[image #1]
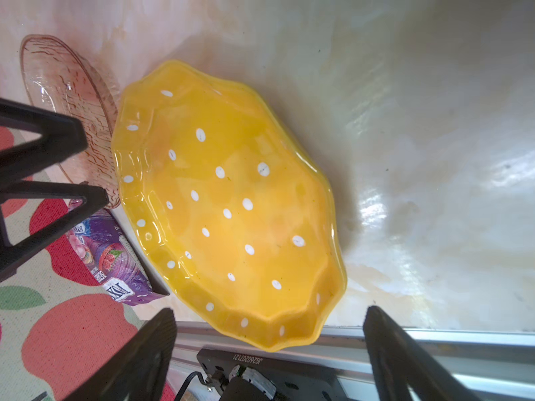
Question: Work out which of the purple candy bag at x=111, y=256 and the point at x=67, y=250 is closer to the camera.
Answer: the purple candy bag at x=111, y=256

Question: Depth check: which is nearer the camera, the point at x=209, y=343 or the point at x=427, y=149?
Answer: the point at x=427, y=149

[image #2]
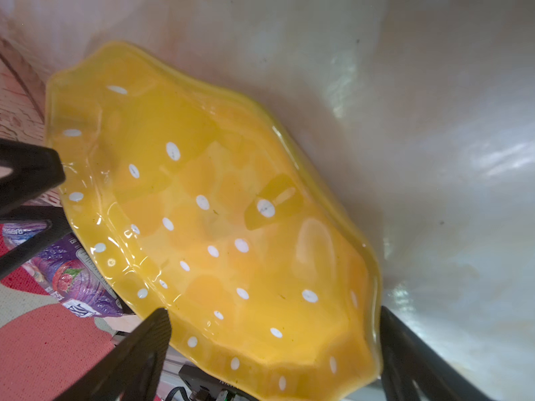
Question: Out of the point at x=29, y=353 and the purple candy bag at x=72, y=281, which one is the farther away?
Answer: the point at x=29, y=353

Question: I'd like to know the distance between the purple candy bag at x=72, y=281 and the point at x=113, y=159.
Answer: 7.0in

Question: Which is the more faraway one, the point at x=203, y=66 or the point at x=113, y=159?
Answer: the point at x=113, y=159

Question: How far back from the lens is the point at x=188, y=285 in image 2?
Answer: 6.1in

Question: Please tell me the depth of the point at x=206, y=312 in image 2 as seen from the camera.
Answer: 6.3in

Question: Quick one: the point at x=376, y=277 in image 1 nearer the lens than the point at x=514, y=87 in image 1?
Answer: no

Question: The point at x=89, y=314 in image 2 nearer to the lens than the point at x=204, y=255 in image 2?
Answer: no

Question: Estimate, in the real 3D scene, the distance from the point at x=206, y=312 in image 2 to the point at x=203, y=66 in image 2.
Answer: 5.7in

